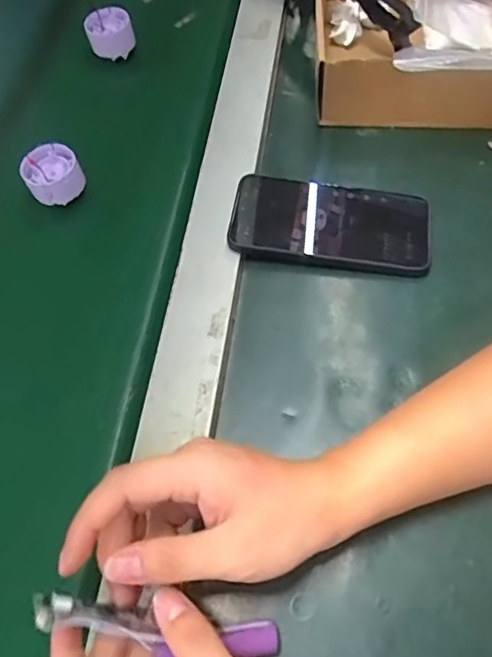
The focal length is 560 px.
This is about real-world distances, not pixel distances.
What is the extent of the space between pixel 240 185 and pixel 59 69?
0.24 m

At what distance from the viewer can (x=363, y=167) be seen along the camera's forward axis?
483mm

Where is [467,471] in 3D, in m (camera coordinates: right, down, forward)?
(0.131, 0.084, 0.331)

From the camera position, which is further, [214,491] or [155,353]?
[155,353]

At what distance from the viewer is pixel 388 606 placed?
1.103 ft

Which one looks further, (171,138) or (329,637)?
(171,138)

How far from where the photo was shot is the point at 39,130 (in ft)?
1.88

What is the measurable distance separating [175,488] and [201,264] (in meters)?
0.21

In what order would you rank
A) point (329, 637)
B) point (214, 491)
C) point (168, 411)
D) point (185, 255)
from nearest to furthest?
point (214, 491)
point (329, 637)
point (168, 411)
point (185, 255)

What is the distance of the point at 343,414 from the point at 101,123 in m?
0.40

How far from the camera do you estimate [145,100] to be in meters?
0.59

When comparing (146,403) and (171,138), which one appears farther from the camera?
(171,138)

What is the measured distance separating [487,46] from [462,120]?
0.11 meters

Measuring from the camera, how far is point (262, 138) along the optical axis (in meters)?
0.51

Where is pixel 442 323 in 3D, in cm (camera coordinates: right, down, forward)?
(15.0, -0.4, 42.1)

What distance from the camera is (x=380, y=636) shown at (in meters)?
0.33

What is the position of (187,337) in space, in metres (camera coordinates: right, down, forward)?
(-0.044, 0.006, 0.424)

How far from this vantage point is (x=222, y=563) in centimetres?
28.7

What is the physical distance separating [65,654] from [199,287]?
9.91 inches

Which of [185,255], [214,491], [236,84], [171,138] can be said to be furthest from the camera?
[171,138]

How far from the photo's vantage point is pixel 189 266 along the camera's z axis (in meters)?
0.45

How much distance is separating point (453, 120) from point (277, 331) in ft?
0.90

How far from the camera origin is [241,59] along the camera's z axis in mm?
564
